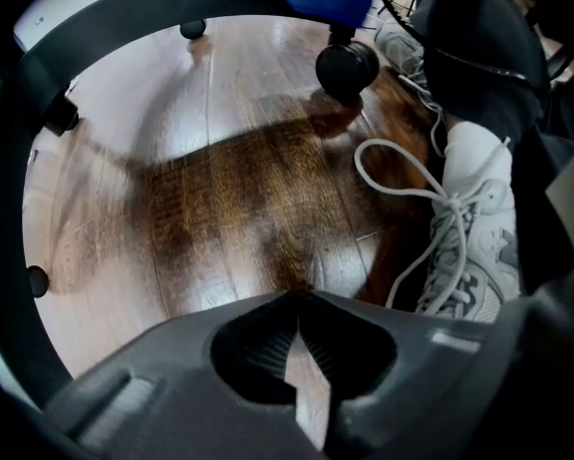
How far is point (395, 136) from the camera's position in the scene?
5.03 inches

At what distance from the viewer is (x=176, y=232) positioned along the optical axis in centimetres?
11.1

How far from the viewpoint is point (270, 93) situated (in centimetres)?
13.0

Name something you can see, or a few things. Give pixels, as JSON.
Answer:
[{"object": "white shoe", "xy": [469, 235]}]

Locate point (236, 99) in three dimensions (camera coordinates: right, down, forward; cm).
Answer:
(-5.8, -14.2, 12.8)

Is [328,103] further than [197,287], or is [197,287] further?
[328,103]

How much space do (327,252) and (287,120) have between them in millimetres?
130

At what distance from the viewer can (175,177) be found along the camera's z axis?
4.58 inches

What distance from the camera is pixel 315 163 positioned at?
0.121 metres

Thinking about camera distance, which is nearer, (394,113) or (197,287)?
(197,287)

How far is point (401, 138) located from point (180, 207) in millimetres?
240

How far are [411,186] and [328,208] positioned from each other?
9.7cm

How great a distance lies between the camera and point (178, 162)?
11.8 centimetres

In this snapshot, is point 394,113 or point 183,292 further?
point 394,113

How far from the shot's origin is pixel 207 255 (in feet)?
0.362

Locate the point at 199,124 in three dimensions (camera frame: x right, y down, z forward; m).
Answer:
(-0.092, -0.107, 0.123)

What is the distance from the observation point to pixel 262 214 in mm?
115

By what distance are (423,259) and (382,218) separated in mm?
50
